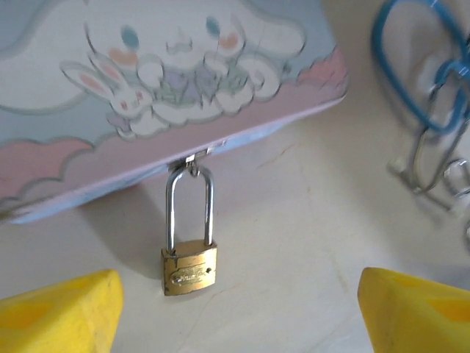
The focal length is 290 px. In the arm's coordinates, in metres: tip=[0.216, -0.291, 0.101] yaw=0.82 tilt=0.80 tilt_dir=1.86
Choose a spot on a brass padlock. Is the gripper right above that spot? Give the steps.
Brass padlock: pixel (188, 261)
Going straight down, the gripper lands at: (182, 268)
Gap right in the picture ≈ 0.002 m
Gap up in the picture ≈ 0.003 m
Picture right, in the arm's axes = (cos(yaw), sin(yaw)) = (cos(0.82), sin(0.82)) = (0.682, 0.731)
Picture up, in the arm's axes = (-sin(yaw), cos(yaw)) = (-0.731, 0.682)
Move = gap right * picture right + gap up * picture up = 0.002 * (0.682, 0.731) + 0.003 * (-0.731, 0.682) = (-0.001, 0.004) m
New position = tip + move = (0.216, -0.291) + (-0.001, 0.004) = (0.215, -0.287) m
Distance to move = sqrt((-0.001)^2 + 0.004^2) = 0.004 m
Lined up (within 0.02 m)? 0.004 < 0.02, so yes
